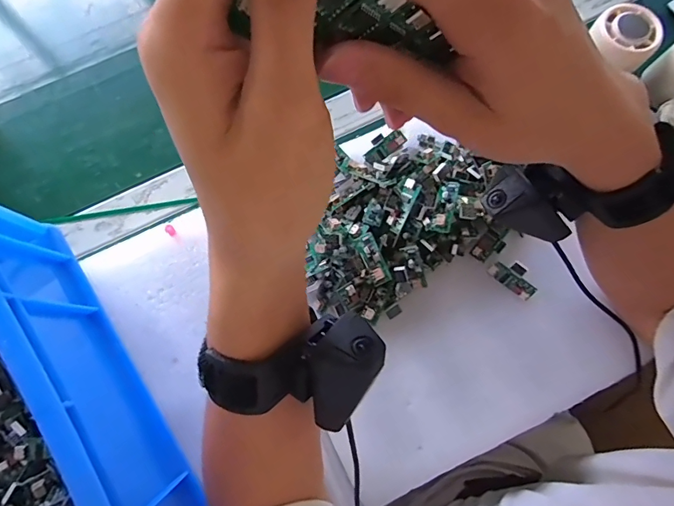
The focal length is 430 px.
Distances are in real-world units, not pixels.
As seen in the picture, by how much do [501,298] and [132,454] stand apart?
0.958 feet

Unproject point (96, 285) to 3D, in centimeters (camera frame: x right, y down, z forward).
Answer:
(-19.9, 2.7, 35.3)

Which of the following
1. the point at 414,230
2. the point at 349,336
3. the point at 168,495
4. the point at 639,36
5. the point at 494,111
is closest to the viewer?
the point at 494,111

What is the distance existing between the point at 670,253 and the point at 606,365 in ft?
0.319

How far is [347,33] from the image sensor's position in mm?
151

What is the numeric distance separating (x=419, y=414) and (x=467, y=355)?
0.197 ft

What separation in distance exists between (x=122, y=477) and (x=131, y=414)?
72mm

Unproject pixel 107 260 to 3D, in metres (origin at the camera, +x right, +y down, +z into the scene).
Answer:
(-0.194, 0.006, 0.361)

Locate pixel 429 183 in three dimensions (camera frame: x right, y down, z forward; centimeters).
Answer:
(7.1, -5.3, 32.9)

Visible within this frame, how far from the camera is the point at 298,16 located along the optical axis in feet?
0.398

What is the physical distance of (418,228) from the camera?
0.331m

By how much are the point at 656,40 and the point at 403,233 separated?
0.954ft

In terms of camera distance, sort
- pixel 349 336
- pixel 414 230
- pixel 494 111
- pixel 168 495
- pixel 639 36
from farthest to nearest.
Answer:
1. pixel 639 36
2. pixel 414 230
3. pixel 168 495
4. pixel 349 336
5. pixel 494 111

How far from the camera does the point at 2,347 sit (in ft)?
0.729

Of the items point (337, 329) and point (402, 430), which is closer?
point (337, 329)

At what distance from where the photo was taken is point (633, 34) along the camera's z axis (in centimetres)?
38.3

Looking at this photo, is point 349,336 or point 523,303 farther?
point 523,303

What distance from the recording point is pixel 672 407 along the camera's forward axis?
0.297 metres

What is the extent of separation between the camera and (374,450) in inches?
13.02

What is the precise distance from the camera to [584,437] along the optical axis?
49.4cm

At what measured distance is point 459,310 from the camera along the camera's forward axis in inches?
13.81

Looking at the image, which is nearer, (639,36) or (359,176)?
(359,176)

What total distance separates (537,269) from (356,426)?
19.0 cm
